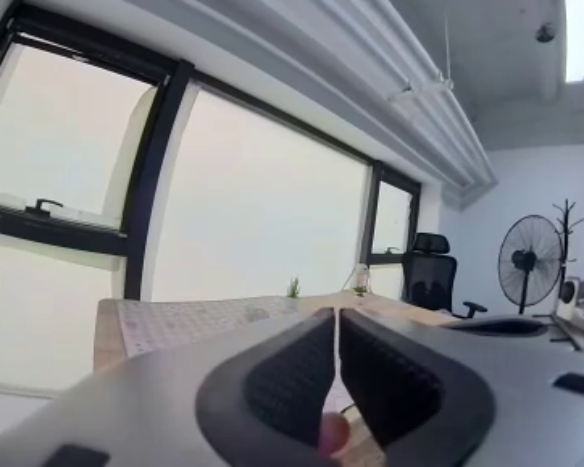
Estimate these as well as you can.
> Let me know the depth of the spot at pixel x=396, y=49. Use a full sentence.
The z-distance from the camera to the spot at pixel x=396, y=49 is 0.87 m.
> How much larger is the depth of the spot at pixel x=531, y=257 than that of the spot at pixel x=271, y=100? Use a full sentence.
Seen from the camera, the spot at pixel x=531, y=257 lies further off than the spot at pixel x=271, y=100 by about 0.23 m.
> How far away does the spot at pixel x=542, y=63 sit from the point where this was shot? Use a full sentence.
The camera sees the spot at pixel x=542, y=63 at a depth of 1.42 m.
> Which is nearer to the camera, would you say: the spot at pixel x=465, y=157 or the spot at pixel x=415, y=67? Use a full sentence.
Of the spot at pixel x=465, y=157 and the spot at pixel x=415, y=67, the shallower in depth is the spot at pixel x=415, y=67.
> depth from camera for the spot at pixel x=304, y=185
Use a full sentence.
The camera sees the spot at pixel x=304, y=185 at a depth of 1.65 m.
